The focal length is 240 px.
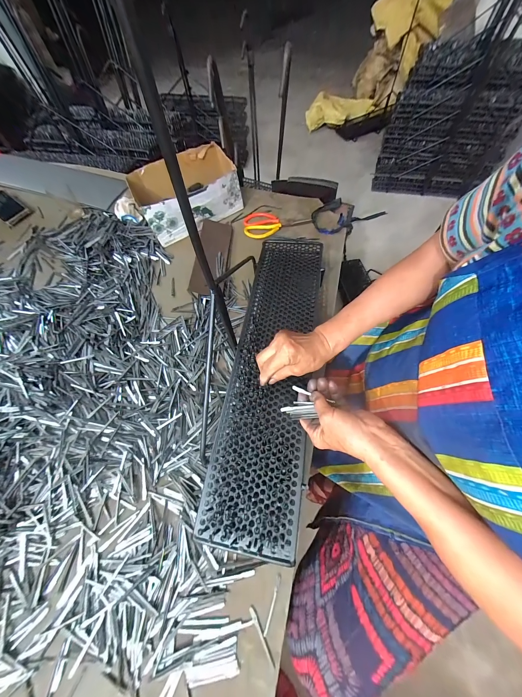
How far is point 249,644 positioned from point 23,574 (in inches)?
14.44

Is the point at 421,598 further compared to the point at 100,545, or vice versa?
the point at 100,545

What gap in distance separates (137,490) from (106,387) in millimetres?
213

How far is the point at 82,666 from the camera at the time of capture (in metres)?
0.325

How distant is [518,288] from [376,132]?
7.284ft

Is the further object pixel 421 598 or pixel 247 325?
pixel 247 325

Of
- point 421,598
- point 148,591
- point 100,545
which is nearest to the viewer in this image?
point 421,598

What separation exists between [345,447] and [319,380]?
0.325 ft

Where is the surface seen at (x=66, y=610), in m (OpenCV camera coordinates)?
(-0.288, 0.389, 0.350)

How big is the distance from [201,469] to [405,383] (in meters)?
0.349

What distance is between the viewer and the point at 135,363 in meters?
0.522

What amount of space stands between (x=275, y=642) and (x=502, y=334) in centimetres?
47.0

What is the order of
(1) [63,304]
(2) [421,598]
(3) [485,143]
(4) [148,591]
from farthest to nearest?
(3) [485,143], (1) [63,304], (4) [148,591], (2) [421,598]

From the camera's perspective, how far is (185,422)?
448 mm

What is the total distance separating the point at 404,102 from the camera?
1097mm

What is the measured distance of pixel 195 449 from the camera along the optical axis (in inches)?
16.76

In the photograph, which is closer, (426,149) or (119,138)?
(119,138)

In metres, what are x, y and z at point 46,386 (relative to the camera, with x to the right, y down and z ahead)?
(-0.446, 0.080, 0.490)

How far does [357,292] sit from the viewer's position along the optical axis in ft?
3.778

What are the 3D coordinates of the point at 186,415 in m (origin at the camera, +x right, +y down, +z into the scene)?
(-0.143, 0.128, 0.452)

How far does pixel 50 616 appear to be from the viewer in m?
0.348

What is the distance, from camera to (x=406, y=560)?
0.316 m

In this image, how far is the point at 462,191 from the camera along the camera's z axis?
1.333 metres
